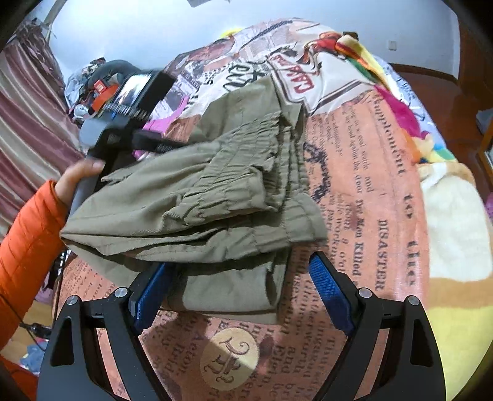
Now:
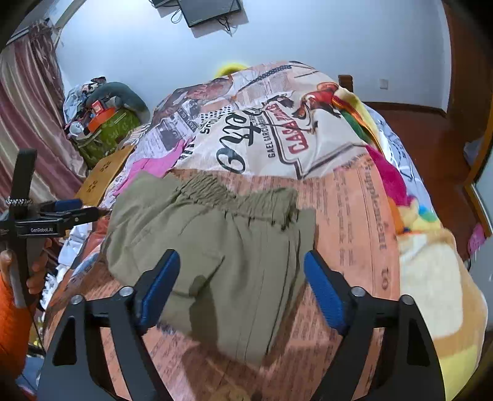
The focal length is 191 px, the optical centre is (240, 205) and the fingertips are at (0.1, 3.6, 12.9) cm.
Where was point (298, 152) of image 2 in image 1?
[304, 91]
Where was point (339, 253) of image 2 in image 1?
[354, 181]
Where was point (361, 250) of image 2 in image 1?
[379, 176]
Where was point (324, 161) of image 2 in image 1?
[331, 97]
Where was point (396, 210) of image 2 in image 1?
[411, 140]
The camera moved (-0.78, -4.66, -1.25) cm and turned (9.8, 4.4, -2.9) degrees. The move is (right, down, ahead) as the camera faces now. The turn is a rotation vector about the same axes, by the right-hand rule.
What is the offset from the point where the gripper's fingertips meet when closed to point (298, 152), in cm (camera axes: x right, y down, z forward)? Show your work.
In image 1: (304, 91)
Lens distortion: too large to triangulate
Estimated depth ~ 32.3 cm
Right of the camera ~ 10.4 cm
Down from the camera ~ -9.4 cm
From the fingertips = (right, down, depth) - fingertips = (10.4, -9.4, 32.3) - (0.1, 3.6, 12.9) = (10.3, -13.0, 19.4) cm
Would the fingertips close on that exact spot? no
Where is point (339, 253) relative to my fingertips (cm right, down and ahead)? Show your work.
In image 1: (354, 181)
Lens distortion: too large to triangulate
Estimated depth ~ 20.0 cm
Right of the camera ~ 11.7 cm
Down from the camera ~ 5.8 cm
From the fingertips = (right, down, depth) - fingertips = (11.7, 5.8, 20.0) - (0.1, 3.6, 12.9) = (11.6, 2.2, 7.1) cm
Would the fingertips close on that exact spot? no
